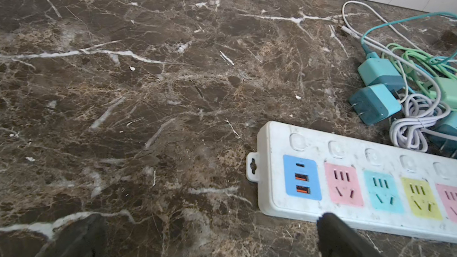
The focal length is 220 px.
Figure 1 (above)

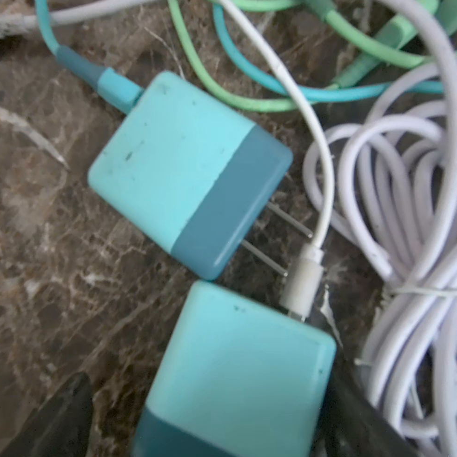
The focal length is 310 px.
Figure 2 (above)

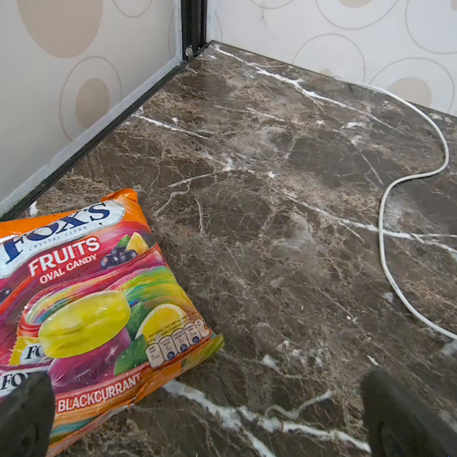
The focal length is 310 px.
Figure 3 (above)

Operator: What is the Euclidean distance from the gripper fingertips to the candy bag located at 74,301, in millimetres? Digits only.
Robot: 125
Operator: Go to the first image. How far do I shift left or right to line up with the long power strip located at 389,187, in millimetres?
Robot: 174 to the right
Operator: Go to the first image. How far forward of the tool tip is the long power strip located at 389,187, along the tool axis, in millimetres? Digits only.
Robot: 88
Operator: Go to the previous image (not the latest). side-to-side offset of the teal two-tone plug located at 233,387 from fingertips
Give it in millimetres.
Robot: 7 to the right
